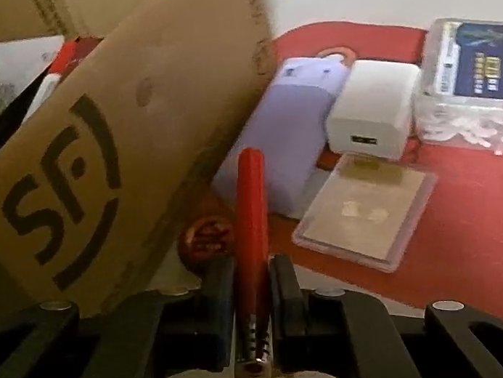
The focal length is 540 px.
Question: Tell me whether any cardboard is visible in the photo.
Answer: Yes, there is a brown cardboard box on the left.

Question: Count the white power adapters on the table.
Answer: There is one white power adapter.

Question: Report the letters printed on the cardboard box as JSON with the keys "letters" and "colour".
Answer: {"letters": "SF", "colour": "black"}

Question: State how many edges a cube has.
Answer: A cube has twelve edges.

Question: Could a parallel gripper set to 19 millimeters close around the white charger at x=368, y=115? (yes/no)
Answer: No

